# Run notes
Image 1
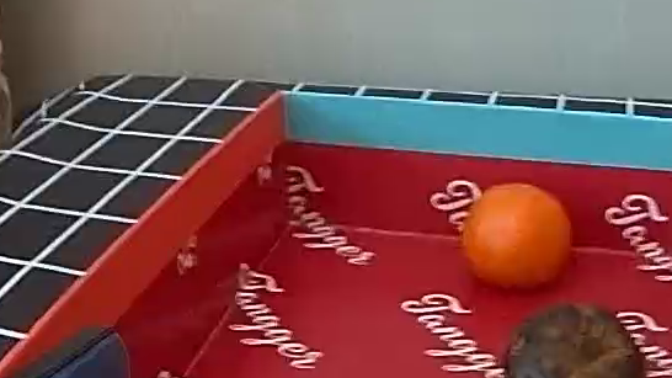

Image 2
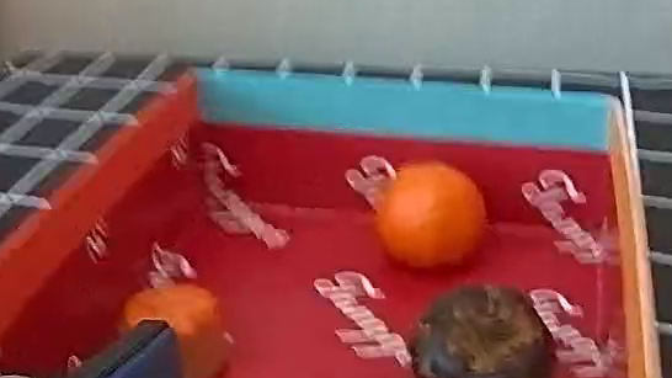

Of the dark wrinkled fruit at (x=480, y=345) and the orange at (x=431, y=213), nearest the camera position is the dark wrinkled fruit.
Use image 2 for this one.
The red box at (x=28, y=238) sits 22.9cm from the camera.
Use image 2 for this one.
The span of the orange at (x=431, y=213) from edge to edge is 3.8cm.
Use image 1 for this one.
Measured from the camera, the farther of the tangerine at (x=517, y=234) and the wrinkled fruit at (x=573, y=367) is the tangerine.
